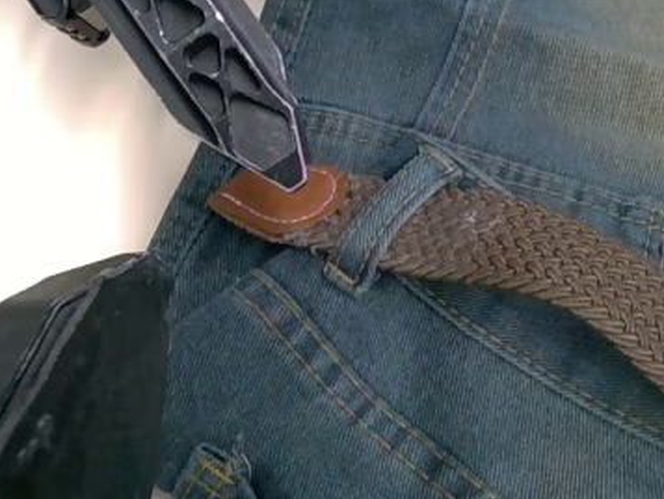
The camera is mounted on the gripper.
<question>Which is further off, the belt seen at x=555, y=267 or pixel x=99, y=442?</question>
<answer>Looks like the belt seen at x=555, y=267.</answer>
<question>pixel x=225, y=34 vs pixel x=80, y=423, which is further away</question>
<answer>Pixel x=225, y=34.</answer>
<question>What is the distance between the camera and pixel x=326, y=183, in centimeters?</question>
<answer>Approximately 23.1 centimeters.</answer>
